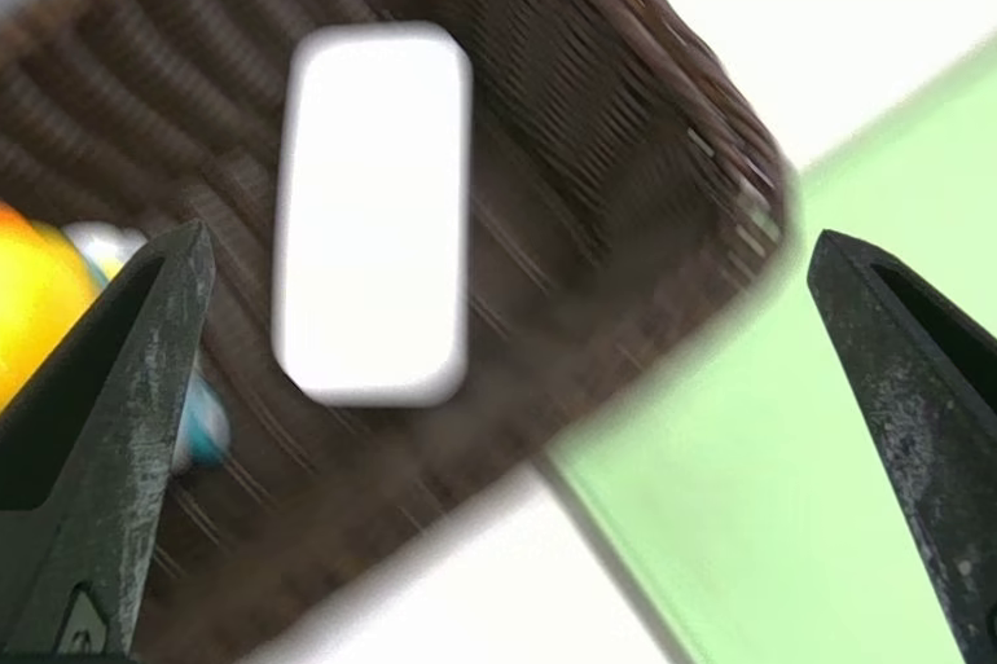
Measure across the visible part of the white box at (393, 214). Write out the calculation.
True span ≈ 6.5 cm
Edges: (276, 212), (469, 216)
Span in the image = sqrt((469 - 276)^2 + (216 - 212)^2) = 193 px
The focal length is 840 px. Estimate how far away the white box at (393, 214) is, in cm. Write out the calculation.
Depth = focal length * true span / span in the image = 840 * 6.5 / 193 = 28.3 cm
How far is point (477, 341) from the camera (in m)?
0.303
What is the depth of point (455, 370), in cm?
29.5
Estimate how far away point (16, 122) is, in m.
0.272
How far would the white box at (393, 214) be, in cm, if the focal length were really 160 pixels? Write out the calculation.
Depth = focal length * true span / span in the image = 160 * 6.5 / 193 = 5.4 cm
